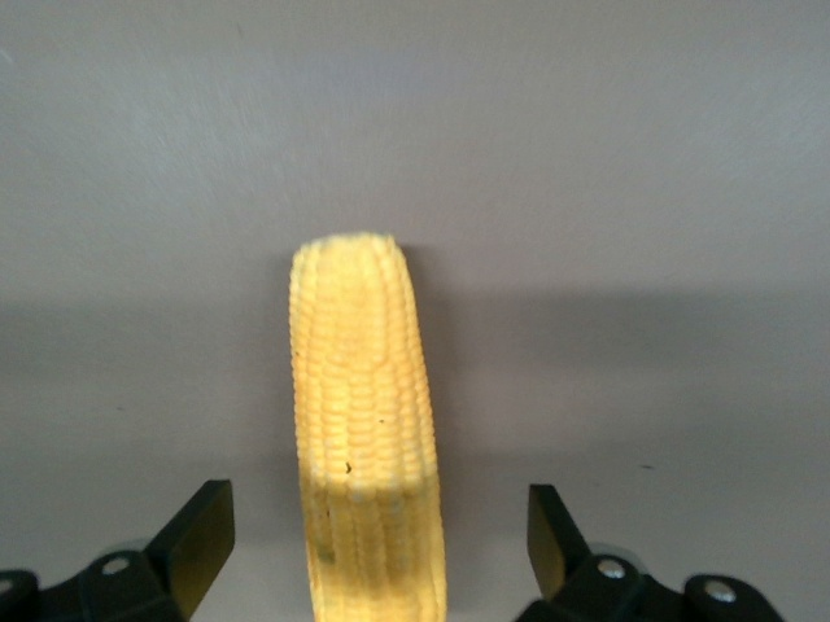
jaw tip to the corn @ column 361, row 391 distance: 4 cm
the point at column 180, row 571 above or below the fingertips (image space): below
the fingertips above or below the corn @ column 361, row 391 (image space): below
